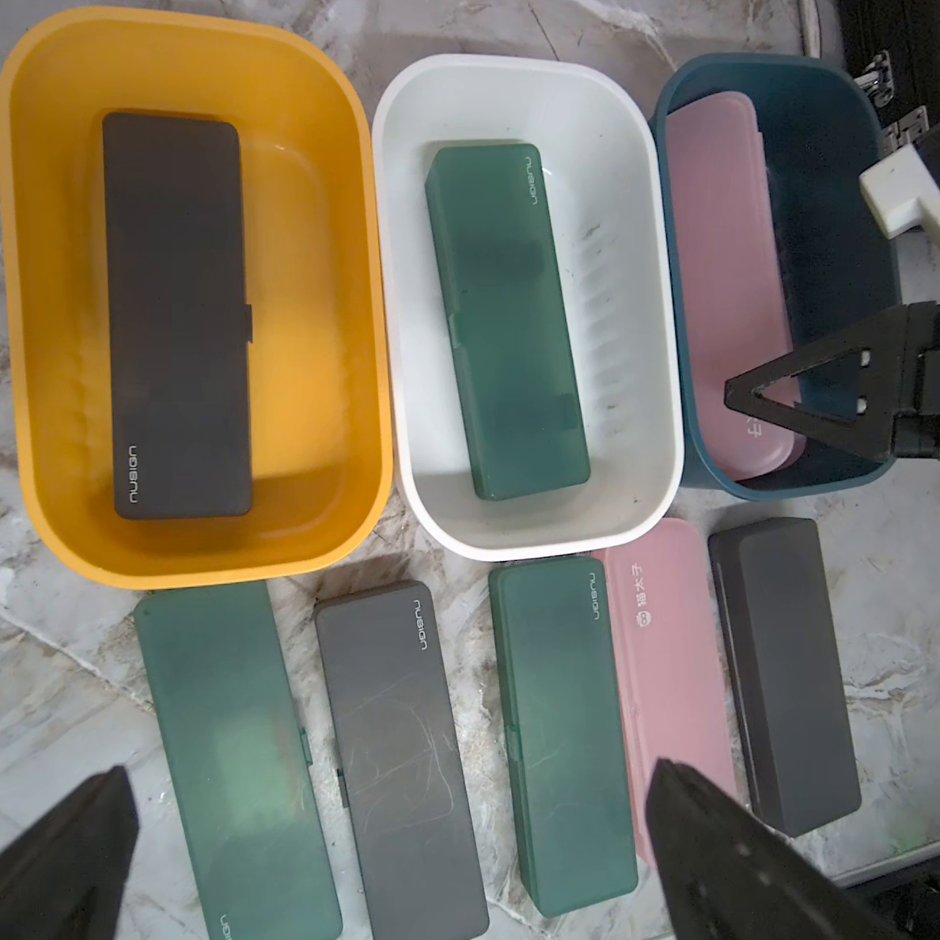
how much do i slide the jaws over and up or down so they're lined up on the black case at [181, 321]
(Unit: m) left by 0.107, then up by 0.038
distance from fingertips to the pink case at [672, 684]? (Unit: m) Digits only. 0.314
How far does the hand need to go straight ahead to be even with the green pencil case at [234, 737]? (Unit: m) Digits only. 0.132
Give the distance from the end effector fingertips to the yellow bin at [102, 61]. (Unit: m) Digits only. 0.314
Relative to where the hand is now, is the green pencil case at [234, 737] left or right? left
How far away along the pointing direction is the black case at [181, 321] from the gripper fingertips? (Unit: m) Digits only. 0.216
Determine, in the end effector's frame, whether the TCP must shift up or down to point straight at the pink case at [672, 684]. down
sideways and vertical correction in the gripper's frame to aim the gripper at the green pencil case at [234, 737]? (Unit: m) left by 0.082, then down by 0.145
